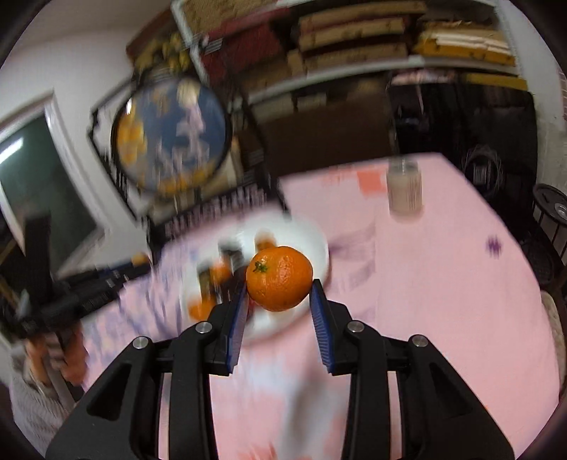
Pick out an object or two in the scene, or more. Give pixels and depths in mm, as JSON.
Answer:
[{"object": "pale jar", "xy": [405, 189], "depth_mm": 314}, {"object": "plate", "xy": [317, 248], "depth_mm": 338}, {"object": "orange mandarin", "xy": [279, 278], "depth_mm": 109}, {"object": "pink patterned cloth", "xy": [443, 283], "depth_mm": 221}]

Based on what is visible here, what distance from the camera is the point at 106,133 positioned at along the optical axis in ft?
3.131

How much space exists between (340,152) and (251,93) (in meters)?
0.582

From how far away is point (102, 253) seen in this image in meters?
1.043

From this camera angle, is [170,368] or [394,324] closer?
[170,368]

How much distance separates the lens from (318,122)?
1014 millimetres

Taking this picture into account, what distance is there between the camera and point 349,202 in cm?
44.8

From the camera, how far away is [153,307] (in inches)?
15.23

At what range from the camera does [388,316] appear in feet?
0.743

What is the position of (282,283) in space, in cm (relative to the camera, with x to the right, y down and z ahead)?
(0.1, 2.7, 10.9)

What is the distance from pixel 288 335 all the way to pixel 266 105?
116.9 cm

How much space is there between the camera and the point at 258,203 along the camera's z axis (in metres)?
0.551

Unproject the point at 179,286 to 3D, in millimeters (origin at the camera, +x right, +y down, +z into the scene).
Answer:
(-212, 116, 413)

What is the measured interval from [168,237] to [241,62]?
37.23 inches

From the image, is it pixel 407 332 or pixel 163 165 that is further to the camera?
pixel 163 165

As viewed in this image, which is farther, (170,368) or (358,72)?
(358,72)

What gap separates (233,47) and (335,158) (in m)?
0.820

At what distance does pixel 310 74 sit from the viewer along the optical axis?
873mm
